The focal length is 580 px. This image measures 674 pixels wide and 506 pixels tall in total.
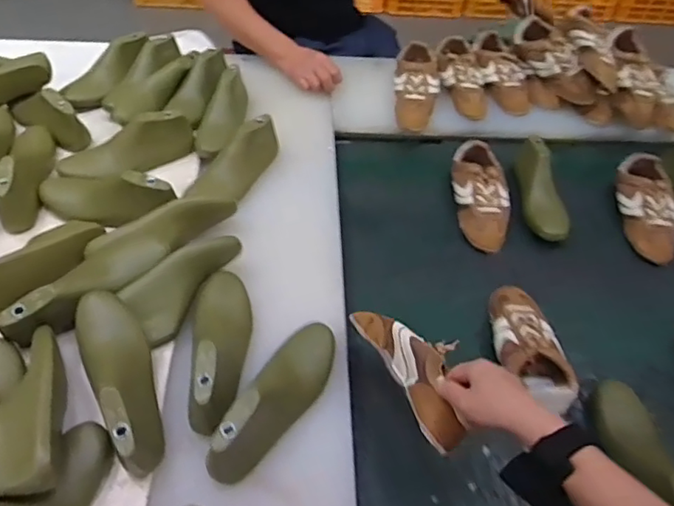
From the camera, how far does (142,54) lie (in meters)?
1.116

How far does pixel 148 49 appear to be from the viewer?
3.680ft

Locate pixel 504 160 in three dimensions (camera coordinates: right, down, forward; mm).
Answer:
(327, -181, 1135)

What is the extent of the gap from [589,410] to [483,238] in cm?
31.5

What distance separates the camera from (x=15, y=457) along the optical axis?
57.2 cm

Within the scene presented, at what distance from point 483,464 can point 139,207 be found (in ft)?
1.992

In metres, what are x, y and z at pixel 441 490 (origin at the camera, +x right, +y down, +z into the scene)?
(0.128, 0.292, 0.719)

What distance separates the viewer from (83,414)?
699mm

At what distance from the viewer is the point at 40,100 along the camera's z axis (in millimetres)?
1004

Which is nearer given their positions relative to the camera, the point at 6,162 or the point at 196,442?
the point at 196,442

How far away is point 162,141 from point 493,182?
0.576 meters

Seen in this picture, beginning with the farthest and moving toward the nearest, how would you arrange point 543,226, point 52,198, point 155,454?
point 543,226, point 52,198, point 155,454

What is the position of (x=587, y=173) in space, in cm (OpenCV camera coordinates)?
(48.8, -15.7, 113.9)

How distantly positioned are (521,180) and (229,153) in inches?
20.95

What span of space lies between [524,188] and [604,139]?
297mm

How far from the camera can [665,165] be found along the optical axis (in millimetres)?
1111

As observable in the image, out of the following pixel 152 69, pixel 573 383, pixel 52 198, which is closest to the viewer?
pixel 573 383

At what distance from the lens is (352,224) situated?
1.011 m

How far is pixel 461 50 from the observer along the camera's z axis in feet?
4.113

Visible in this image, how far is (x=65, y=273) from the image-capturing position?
78.5 centimetres

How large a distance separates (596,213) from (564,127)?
0.239 m

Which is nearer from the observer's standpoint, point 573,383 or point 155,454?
point 155,454

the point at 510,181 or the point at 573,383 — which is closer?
the point at 573,383
